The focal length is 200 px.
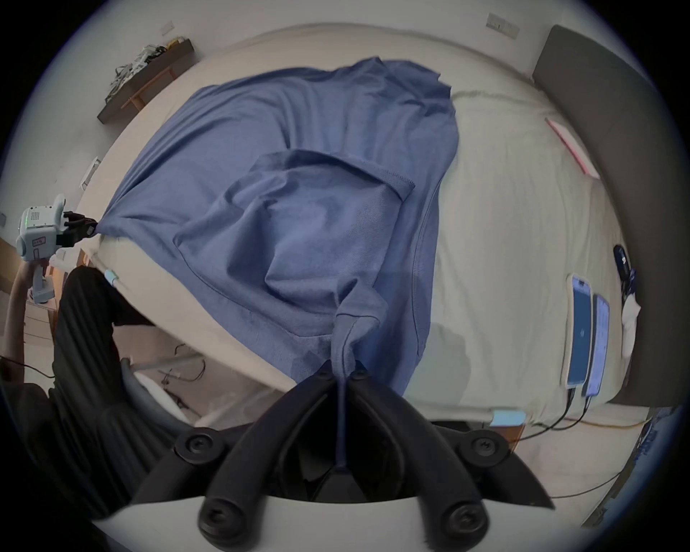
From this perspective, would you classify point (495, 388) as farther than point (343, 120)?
No

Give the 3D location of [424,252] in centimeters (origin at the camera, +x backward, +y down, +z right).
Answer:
(-17.6, -2.2, 7.2)

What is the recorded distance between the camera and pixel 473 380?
159 millimetres

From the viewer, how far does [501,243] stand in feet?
0.583

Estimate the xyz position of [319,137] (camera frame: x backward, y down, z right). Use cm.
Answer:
(-21.8, -17.5, -3.3)

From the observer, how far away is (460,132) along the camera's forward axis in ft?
0.727

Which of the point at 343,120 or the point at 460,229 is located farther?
the point at 343,120

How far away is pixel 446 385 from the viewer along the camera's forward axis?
6.34 inches

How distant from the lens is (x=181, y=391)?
93.0 cm

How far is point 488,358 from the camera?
0.526 ft

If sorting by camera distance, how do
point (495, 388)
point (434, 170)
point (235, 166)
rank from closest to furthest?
point (495, 388) → point (434, 170) → point (235, 166)

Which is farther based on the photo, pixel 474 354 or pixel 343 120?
pixel 343 120

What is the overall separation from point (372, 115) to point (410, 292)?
24.1cm

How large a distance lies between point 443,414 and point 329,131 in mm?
349

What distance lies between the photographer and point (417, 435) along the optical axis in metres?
0.049

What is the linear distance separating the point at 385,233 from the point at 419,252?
36mm

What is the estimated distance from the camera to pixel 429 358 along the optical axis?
0.552 feet

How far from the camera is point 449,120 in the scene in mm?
223

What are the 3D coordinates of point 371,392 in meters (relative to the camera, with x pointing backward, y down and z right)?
(-0.075, 0.048, 0.011)

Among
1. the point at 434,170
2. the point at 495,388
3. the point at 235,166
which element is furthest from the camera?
the point at 235,166

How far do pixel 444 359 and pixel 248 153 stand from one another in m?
0.333

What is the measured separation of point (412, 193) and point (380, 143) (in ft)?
0.266

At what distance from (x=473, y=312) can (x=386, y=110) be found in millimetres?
283
